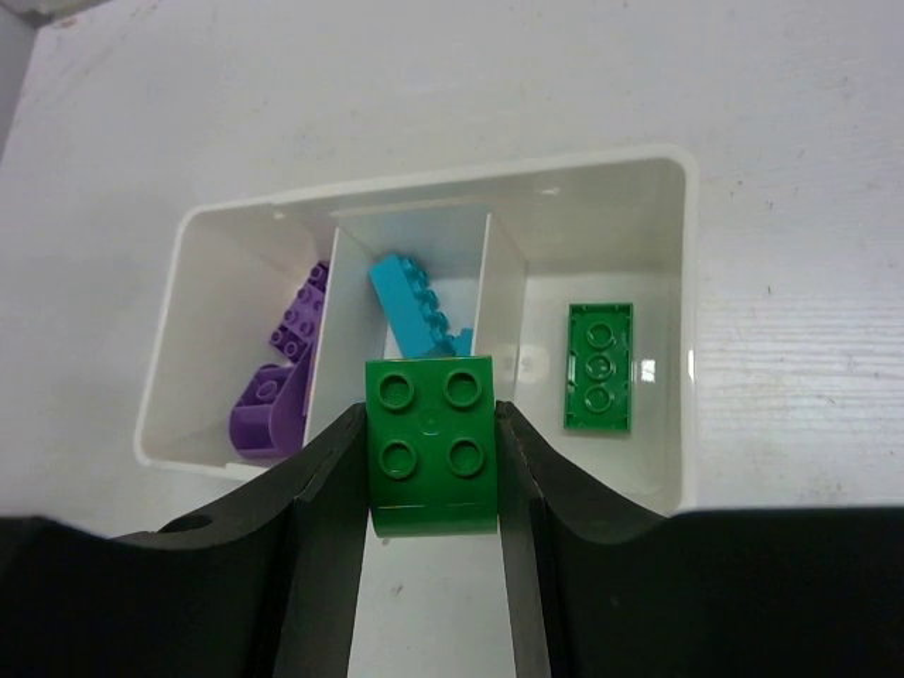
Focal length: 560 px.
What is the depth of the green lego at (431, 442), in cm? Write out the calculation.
True size ≈ 4.2 cm
Opposite edges: (428, 358), (435, 535)
Apparent size = sqrt((435 - 428)^2 + (535 - 358)^2) = 177 px
Distance from the camera = focal length * true size / apparent size = 560 * 4.2 / 177 = 13.3 cm
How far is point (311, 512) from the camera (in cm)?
8.3
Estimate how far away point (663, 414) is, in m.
0.268
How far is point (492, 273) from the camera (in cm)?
25.9
